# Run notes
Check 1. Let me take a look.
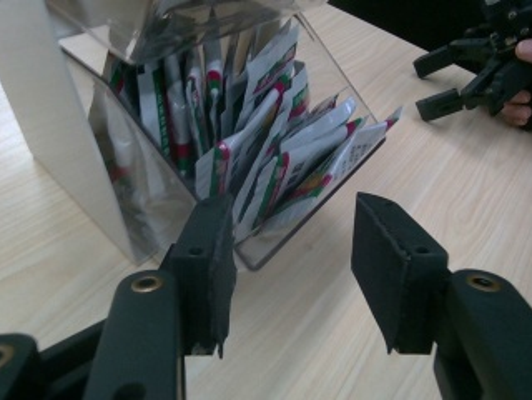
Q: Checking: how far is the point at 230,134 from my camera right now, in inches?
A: 6.7 inches
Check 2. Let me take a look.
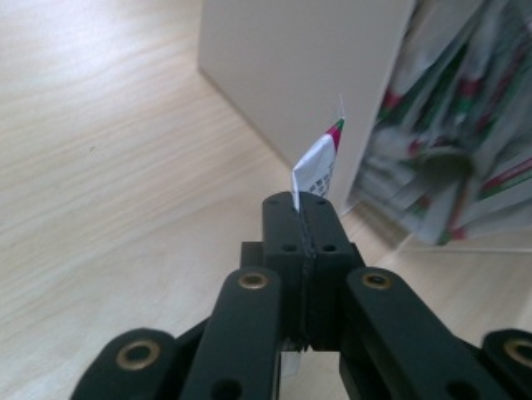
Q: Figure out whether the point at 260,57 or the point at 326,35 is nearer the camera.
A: the point at 326,35
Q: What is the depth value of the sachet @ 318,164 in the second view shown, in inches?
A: 4.8 inches
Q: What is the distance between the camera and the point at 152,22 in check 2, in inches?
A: 8.9 inches
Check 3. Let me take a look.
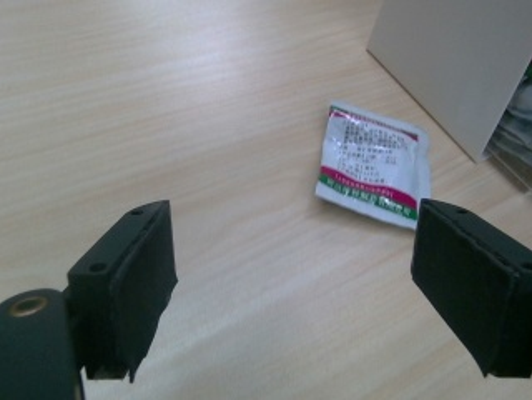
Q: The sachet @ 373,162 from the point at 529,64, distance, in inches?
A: 3.5 inches
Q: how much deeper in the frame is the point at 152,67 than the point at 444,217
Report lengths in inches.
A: 6.0 inches
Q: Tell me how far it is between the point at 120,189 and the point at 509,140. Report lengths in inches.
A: 8.9 inches
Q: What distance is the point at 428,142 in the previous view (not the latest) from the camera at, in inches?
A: 5.7 inches
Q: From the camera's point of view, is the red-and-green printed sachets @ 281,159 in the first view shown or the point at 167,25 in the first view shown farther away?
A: the red-and-green printed sachets @ 281,159 in the first view shown
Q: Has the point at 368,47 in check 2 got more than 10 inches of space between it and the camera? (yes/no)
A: no
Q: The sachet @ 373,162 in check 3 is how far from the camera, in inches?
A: 8.2 inches
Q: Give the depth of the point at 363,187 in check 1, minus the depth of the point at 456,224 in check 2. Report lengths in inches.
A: 5.6 inches
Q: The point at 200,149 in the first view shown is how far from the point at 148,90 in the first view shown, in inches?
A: 1.3 inches
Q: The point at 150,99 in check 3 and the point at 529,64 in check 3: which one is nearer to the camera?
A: the point at 529,64 in check 3
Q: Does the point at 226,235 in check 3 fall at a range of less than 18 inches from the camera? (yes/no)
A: yes
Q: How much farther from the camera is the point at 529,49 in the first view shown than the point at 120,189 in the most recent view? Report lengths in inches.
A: 5.2 inches
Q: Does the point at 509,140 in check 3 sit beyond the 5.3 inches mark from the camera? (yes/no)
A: yes
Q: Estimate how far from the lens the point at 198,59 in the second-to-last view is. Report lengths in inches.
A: 8.2 inches
